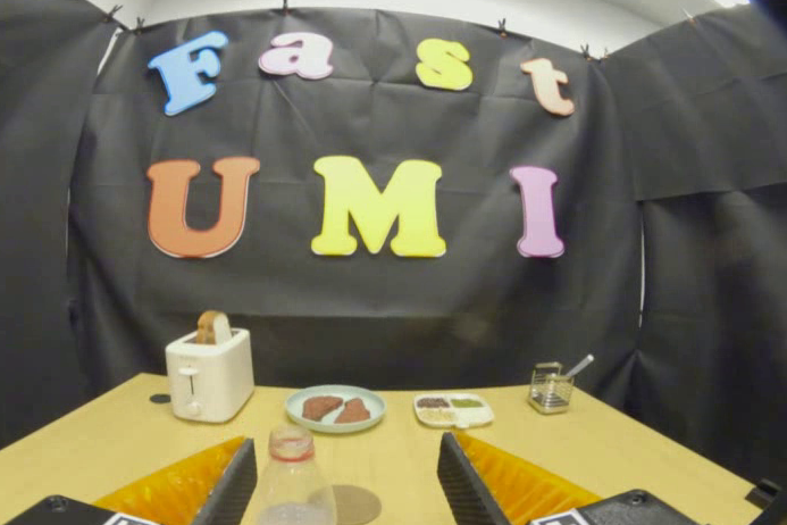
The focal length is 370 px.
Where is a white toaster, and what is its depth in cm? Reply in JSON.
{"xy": [209, 368], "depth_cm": 61.1}
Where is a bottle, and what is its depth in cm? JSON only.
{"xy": [300, 508], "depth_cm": 20.5}
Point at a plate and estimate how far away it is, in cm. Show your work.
Location: (345, 391)
Edges: (285, 409), (385, 409)
Size in the image = 385 - 285 = 100 px
Real size ≈ 19.6 cm
Distance = focal length · real size / size in the image = 370 · 19.6 / 100 = 72.5 cm
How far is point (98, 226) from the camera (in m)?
0.87
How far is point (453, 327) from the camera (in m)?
0.94
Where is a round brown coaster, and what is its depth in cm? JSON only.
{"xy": [360, 505], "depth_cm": 38.8}
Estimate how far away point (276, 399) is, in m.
0.78
